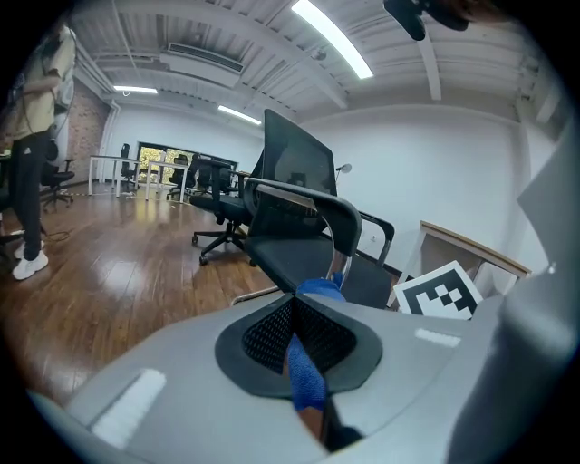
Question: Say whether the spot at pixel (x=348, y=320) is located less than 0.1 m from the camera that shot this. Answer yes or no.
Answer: yes

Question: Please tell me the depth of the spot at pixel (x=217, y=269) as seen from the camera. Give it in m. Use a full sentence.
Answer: The distance from the camera to the spot at pixel (x=217, y=269) comes out to 0.90 m.

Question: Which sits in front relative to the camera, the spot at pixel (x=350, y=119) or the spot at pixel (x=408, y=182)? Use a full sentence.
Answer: In the comparison between the spot at pixel (x=350, y=119) and the spot at pixel (x=408, y=182), the closer to the camera is the spot at pixel (x=408, y=182).

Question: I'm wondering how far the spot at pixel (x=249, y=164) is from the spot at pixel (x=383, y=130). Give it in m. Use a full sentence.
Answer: The 3D distance between the spot at pixel (x=383, y=130) and the spot at pixel (x=249, y=164) comes to 4.31 m.

